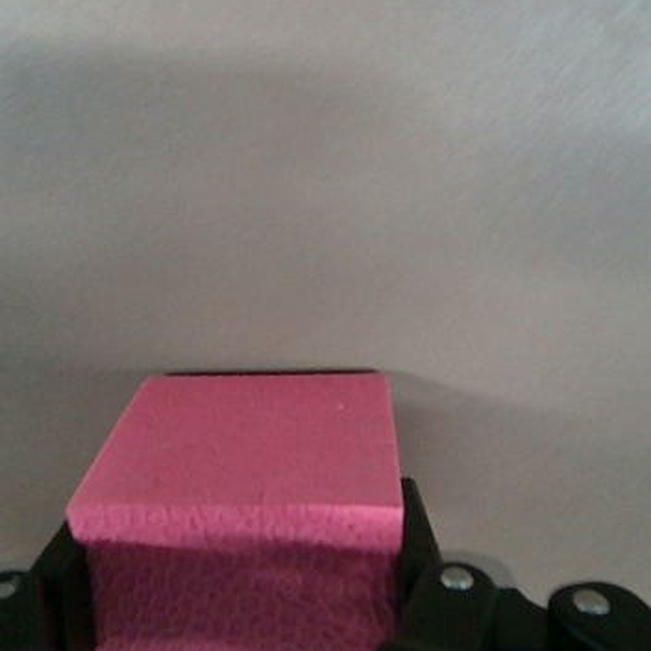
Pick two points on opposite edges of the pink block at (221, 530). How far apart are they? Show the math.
Actual span ≈ 5.8 cm
Endpoints: (73, 530), (400, 530)
Apparent span = 400 − 73 = 327 px
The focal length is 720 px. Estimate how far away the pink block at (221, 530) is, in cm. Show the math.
Distance = focal length × actual span ÷ apparent span = 720 × 5.8 ÷ 327 = 12.8 cm
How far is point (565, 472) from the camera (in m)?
0.180
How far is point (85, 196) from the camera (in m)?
0.175
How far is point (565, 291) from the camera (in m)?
0.170
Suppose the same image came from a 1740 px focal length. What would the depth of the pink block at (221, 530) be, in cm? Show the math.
Distance = focal length × actual span ÷ apparent span = 1740 × 5.8 ÷ 327 = 30.9 cm
